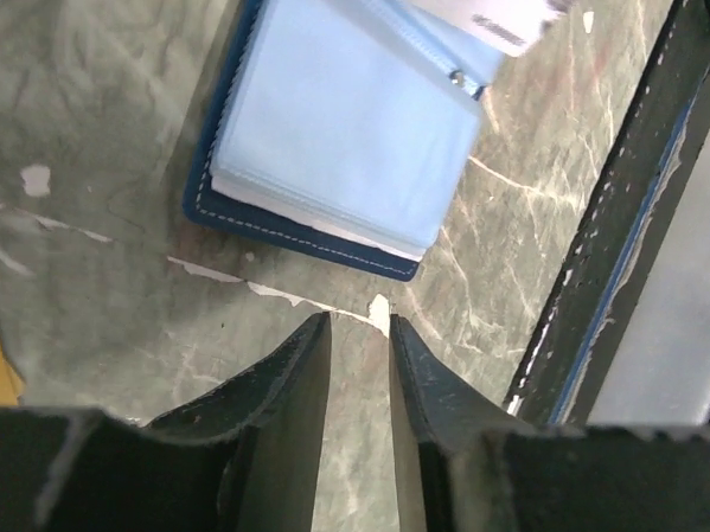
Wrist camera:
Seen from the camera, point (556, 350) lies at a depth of 32.0 centimetres.
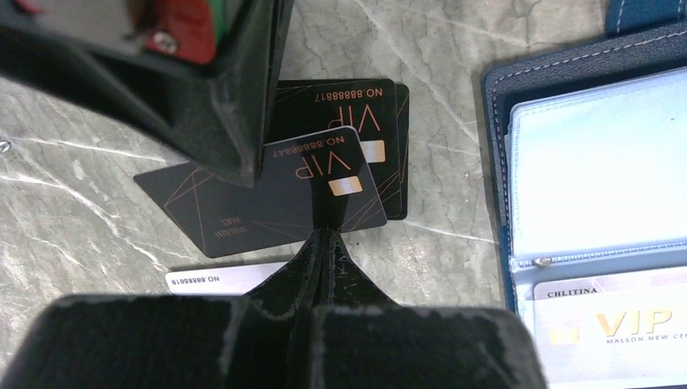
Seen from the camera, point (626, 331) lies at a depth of 14.2 centimetres.
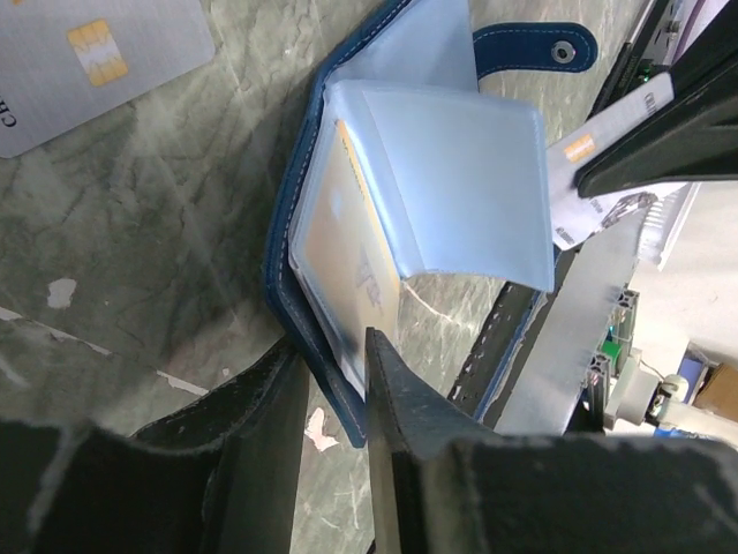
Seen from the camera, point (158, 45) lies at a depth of 11.0 centimetres.
